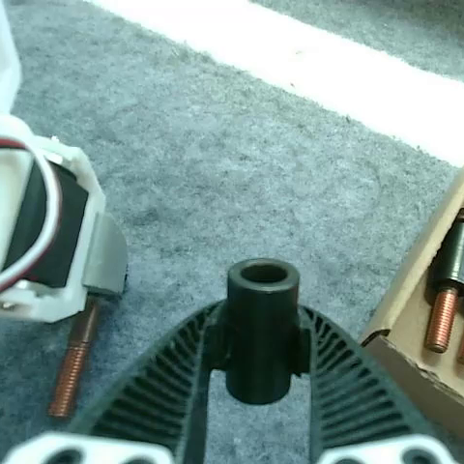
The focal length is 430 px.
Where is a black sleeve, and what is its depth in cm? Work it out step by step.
Position in the image: (262, 330)
Opposite edges: (255, 404), (267, 259)
Span in pixels = sqrt((267 - 255)^2 + (404 - 259)^2) = 145 px
Physical span ≈ 3.8 cm
Depth = focal length * physical span / span in pixels = 430 * 3.8 / 145 = 11.3 cm
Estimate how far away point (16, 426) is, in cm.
17.1
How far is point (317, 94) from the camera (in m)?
0.277
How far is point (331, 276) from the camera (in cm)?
21.7
